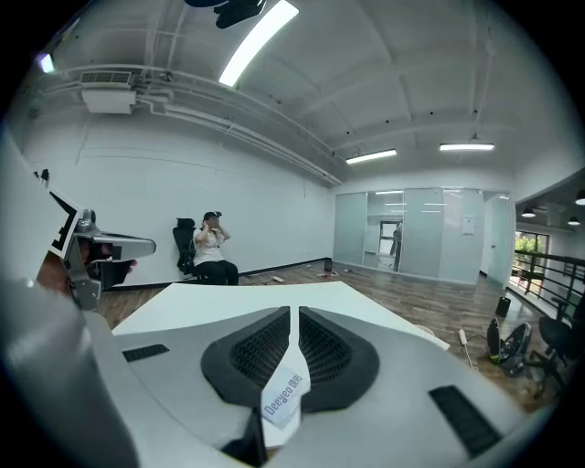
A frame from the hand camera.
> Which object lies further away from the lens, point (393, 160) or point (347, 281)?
It's point (393, 160).
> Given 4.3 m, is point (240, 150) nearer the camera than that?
Yes.
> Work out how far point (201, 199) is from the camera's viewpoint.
Roughly 2.07 m.
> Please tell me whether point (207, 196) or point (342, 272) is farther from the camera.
Probably point (342, 272).
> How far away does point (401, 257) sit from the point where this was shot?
It's 3.17 m away.
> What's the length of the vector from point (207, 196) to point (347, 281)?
It comes to 3.24 m.
